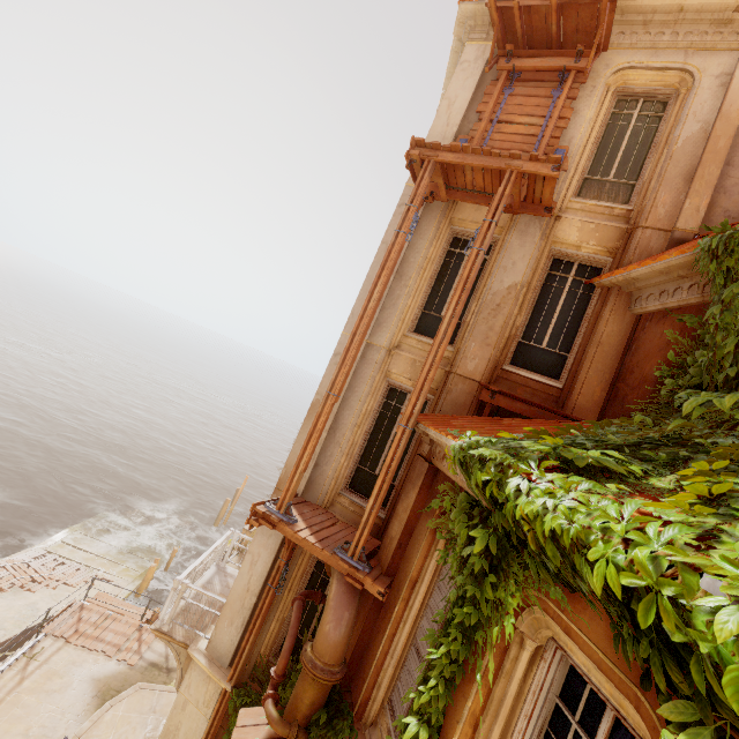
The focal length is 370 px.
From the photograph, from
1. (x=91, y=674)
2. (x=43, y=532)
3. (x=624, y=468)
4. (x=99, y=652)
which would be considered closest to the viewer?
(x=624, y=468)

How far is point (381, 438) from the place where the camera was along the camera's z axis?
837 centimetres

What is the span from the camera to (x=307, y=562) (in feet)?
26.8

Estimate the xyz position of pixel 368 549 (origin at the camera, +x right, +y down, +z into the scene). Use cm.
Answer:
(-1, 336, 691)

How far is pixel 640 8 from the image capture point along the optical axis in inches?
294

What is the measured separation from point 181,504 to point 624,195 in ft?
144

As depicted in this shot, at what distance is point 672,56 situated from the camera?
24.5ft

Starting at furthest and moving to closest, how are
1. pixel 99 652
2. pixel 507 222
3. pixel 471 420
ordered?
pixel 99 652
pixel 507 222
pixel 471 420

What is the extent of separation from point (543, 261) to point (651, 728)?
23.9 feet

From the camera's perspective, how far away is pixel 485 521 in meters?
4.38

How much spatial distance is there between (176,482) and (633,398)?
156 ft

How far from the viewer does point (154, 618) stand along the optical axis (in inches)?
574

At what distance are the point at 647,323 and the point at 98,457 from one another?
50507mm

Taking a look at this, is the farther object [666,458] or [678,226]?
[678,226]

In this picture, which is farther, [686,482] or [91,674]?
[91,674]

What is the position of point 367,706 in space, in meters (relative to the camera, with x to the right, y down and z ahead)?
(-0.03, 5.02, 5.51)

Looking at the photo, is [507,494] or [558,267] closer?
[507,494]

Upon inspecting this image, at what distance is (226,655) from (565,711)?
7.59m

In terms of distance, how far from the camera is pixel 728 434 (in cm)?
348

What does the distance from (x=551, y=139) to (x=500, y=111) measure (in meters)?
1.41

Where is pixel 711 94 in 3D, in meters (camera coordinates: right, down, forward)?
(6.56, -5.28, 7.08)

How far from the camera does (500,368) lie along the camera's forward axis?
7609 millimetres

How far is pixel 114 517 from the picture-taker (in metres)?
30.5
